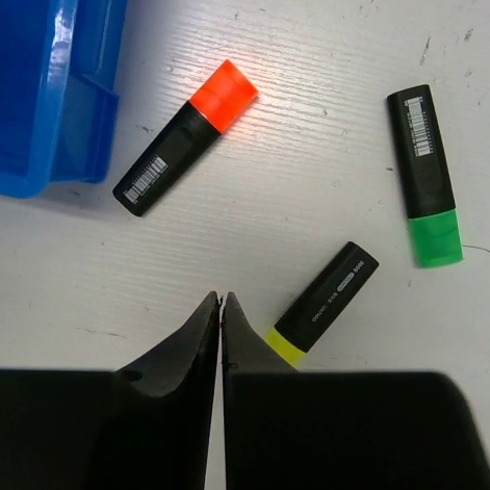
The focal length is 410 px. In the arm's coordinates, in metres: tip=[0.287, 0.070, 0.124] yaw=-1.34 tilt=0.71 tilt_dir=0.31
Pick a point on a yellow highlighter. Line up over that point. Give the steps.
Yellow highlighter: pixel (325, 299)
Spot straight below the gripper: (241, 250)
Error right in the image ≈ 0.052 m
Error up in the image ≈ -0.028 m
Image right, in the arm's axes = (cos(yaw), sin(yaw)) = (cos(-1.34), sin(-1.34)) = (0.229, -0.973)
Image up, in the arm's axes = (-sin(yaw), cos(yaw)) = (0.973, 0.229)
Move = error right · image right + error up · image up = 0.052 · (0.229, -0.973) + (-0.028) · (0.973, 0.229) = (-0.015, -0.057) m
New position = tip + move = (0.287, 0.070) + (-0.015, -0.057) = (0.272, 0.013) m
Distance to move = √((-0.015)² + (-0.057)²) = 0.059 m
Lined up already (within 0.02 m)? 0.059 ≥ 0.02, so no
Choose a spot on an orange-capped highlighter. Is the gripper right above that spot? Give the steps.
Orange-capped highlighter: pixel (225, 96)
Spot straight below the gripper: (241, 250)
Error right in the image ≈ -0.010 m
Error up in the image ≈ 0.091 m
Image right, in the arm's axes = (cos(yaw), sin(yaw)) = (cos(-1.34), sin(-1.34)) = (0.229, -0.973)
Image up, in the arm's axes = (-sin(yaw), cos(yaw)) = (0.973, 0.229)
Move = error right · image right + error up · image up = -0.010 · (0.229, -0.973) + 0.091 · (0.973, 0.229) = (0.086, 0.031) m
New position = tip + move = (0.287, 0.070) + (0.086, 0.031) = (0.373, 0.101) m
Distance to move = √(0.086² + 0.031²) = 0.091 m
Lined up (within 0.02 m)? 0.091 ≥ 0.02, so no
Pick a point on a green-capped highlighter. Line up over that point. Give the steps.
Green-capped highlighter: pixel (419, 148)
Spot straight below the gripper: (241, 250)
Error right in the image ≈ 0.101 m
Error up in the image ≈ 0.063 m
Image right, in the arm's axes = (cos(yaw), sin(yaw)) = (cos(-1.34), sin(-1.34)) = (0.229, -0.973)
Image up, in the arm's axes = (-sin(yaw), cos(yaw)) = (0.973, 0.229)
Move = error right · image right + error up · image up = 0.101 · (0.229, -0.973) + 0.063 · (0.973, 0.229) = (0.084, -0.084) m
New position = tip + move = (0.287, 0.070) + (0.084, -0.084) = (0.371, -0.014) m
Distance to move = √(0.084² + (-0.084)²) = 0.119 m
Lined up already (within 0.02 m)? 0.119 ≥ 0.02, so no
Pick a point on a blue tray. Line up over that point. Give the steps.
Blue tray: pixel (13, 101)
Spot straight below the gripper: (241, 250)
Error right in the image ≈ -0.141 m
Error up in the image ≈ 0.091 m
Image right, in the arm's axes = (cos(yaw), sin(yaw)) = (cos(-1.34), sin(-1.34)) = (0.229, -0.973)
Image up, in the arm's axes = (-sin(yaw), cos(yaw)) = (0.973, 0.229)
Move = error right · image right + error up · image up = -0.141 · (0.229, -0.973) + 0.091 · (0.973, 0.229) = (0.056, 0.158) m
New position = tip + move = (0.287, 0.070) + (0.056, 0.158) = (0.343, 0.228) m
Distance to move = √(0.056² + 0.158²) = 0.168 m
Lined up already (within 0.02 m)? 0.168 ≥ 0.02, so no
